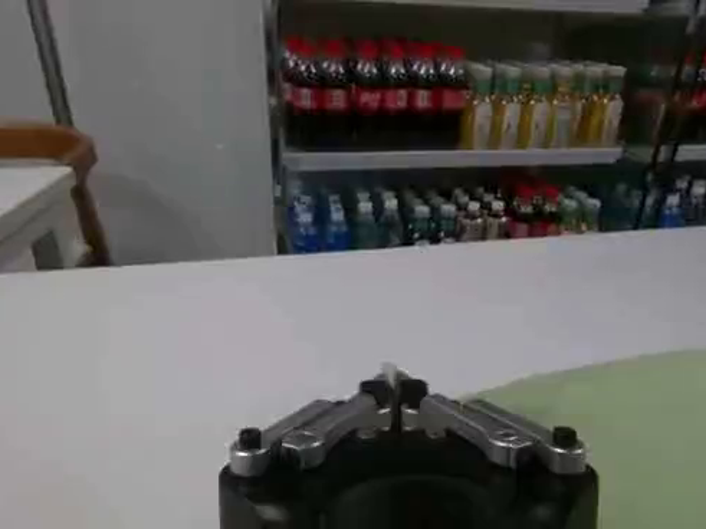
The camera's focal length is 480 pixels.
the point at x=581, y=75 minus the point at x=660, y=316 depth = 855 millimeters
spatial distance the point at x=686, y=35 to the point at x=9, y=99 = 1856 millimeters
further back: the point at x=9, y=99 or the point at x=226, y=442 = the point at x=9, y=99
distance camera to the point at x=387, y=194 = 1263 millimeters
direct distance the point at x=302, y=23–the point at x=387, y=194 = 526 millimeters
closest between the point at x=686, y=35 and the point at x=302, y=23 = the point at x=686, y=35
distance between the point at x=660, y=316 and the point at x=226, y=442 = 303 millimeters
